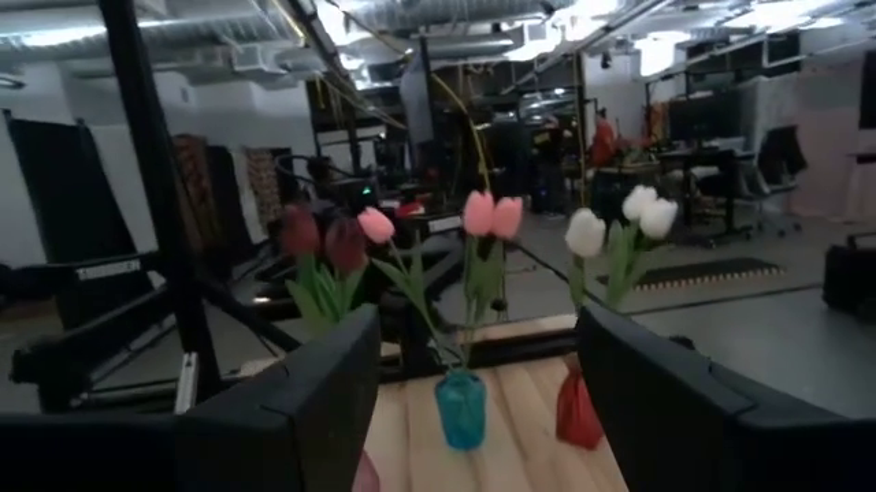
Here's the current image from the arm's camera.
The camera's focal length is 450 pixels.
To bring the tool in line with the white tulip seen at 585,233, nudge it right.
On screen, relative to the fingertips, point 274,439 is lower.
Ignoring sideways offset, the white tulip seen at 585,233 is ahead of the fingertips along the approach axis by 311 millimeters.
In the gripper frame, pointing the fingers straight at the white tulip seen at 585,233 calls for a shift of 126 millimeters to the right and 82 millimeters down.
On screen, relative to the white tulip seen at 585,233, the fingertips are lower.
